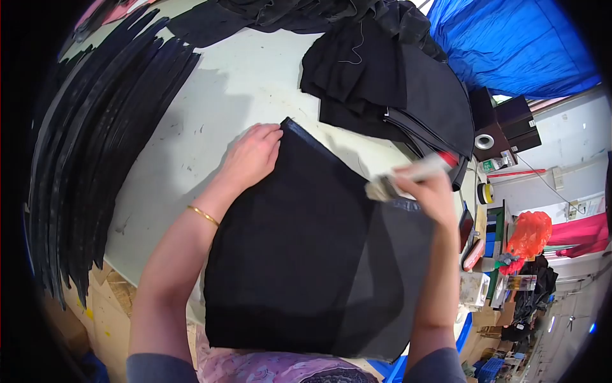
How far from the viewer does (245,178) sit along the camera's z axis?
296mm

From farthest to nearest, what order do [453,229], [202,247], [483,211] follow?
[483,211], [453,229], [202,247]

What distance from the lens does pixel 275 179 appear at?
0.35m

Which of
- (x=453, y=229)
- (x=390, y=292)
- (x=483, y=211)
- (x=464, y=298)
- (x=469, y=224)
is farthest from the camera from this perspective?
(x=483, y=211)

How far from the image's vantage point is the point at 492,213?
2.195 ft

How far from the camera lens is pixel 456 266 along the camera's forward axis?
25.4 cm

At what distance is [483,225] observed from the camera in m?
0.65

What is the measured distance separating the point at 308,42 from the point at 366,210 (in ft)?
1.68

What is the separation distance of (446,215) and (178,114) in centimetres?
52.1

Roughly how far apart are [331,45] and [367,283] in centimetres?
63.4

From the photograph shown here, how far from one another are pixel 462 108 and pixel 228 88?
656mm

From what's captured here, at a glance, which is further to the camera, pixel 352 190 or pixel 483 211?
pixel 483 211

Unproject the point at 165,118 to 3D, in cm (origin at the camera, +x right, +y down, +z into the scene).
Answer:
(-32.0, -15.7, 27.8)

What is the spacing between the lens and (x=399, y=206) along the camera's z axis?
1.464ft

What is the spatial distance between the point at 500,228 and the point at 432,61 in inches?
30.61

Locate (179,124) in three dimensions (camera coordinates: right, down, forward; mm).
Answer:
(-283, -140, 292)

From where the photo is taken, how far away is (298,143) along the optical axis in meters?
0.38

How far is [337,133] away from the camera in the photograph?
433 mm

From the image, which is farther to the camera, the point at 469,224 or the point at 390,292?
the point at 469,224

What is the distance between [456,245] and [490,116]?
0.69 m

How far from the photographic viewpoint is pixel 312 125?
0.41 m

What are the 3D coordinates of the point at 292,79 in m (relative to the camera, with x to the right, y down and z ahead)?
(-0.071, -0.278, 0.406)

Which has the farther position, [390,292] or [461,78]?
[461,78]
